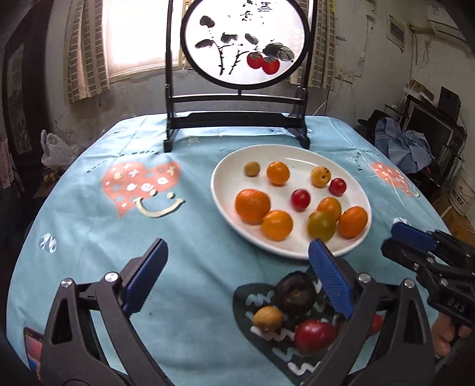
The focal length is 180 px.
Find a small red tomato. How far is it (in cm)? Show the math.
Location: (299, 197)
Edge pixels: (300, 188), (300, 211)
Size in pixels = 211 − 188 = 23 px
True size ≈ 3.3 cm
Distance = focal length × true size / size in pixels = 180 × 3.3 / 23 = 25.8 cm
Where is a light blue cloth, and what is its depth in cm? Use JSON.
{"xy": [185, 323], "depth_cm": 13.9}
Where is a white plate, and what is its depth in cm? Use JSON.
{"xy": [230, 180], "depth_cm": 29.6}
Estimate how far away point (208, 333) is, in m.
0.134
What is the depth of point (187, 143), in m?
0.407
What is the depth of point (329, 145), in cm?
44.8
